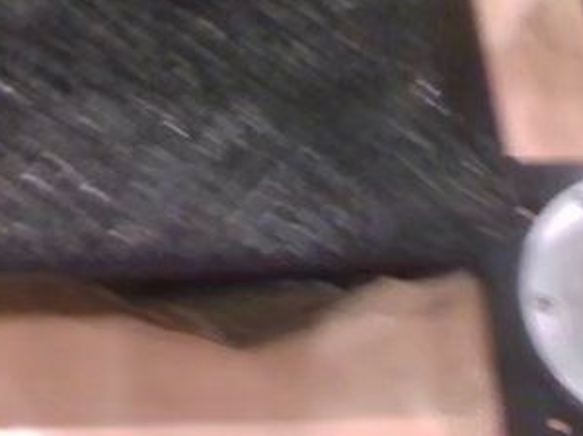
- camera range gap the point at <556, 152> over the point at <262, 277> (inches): 4.9
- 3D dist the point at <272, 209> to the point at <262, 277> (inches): 1.3
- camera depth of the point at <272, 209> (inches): 15.6
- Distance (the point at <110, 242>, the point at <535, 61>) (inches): 10.2
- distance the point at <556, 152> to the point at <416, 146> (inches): 5.8
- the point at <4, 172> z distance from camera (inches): 15.1
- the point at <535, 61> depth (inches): 22.2
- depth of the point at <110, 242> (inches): 15.2
